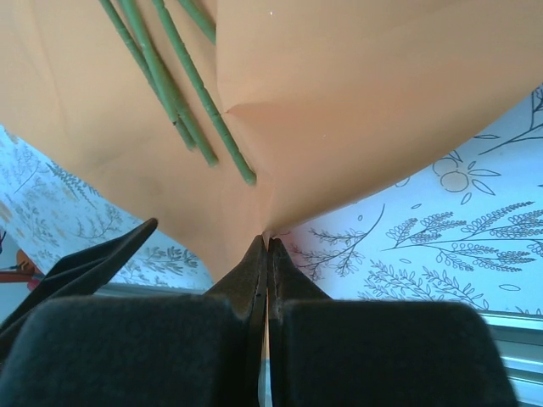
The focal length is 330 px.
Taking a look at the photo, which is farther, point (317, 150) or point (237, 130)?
point (237, 130)

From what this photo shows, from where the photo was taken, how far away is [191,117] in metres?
0.195

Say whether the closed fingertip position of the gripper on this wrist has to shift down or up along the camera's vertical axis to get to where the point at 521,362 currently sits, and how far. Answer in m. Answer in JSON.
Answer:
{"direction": "down", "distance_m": 0.067}

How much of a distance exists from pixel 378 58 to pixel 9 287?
79.3 centimetres

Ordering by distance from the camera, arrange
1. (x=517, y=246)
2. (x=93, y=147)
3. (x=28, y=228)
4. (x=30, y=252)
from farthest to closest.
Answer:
(x=30, y=252) > (x=28, y=228) > (x=93, y=147) > (x=517, y=246)

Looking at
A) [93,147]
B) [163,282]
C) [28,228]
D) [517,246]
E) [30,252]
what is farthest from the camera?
[30,252]

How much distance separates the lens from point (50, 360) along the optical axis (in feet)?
0.100

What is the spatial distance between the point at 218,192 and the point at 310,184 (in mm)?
88

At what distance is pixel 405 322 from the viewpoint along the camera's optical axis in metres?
0.033

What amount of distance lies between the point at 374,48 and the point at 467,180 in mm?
66

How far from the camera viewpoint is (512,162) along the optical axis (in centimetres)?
12.6

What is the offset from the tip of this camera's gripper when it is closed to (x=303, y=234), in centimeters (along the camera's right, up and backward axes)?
(2.0, -0.1, -5.7)

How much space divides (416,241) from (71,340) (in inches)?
6.45

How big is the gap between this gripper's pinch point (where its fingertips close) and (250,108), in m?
0.065

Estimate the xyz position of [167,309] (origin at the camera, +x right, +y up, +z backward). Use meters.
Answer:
(-0.011, -0.011, -0.034)

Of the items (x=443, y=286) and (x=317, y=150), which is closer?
(x=317, y=150)

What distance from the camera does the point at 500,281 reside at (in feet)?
0.512

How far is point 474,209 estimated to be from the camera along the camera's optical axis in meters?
0.143

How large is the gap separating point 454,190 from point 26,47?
29.1 centimetres

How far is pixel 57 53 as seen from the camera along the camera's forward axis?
224mm

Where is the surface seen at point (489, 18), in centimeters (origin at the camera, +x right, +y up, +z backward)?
(6.7, 5.7, -10.3)

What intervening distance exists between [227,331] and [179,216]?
0.234 m

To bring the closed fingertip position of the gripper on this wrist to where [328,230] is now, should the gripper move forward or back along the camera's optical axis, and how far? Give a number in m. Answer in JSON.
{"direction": "forward", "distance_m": 0.044}

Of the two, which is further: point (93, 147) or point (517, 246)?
point (93, 147)

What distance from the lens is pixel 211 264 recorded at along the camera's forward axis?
0.900ft

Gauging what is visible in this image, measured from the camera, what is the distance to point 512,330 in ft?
0.551

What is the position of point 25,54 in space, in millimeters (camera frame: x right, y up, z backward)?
(-183, 109, -243)
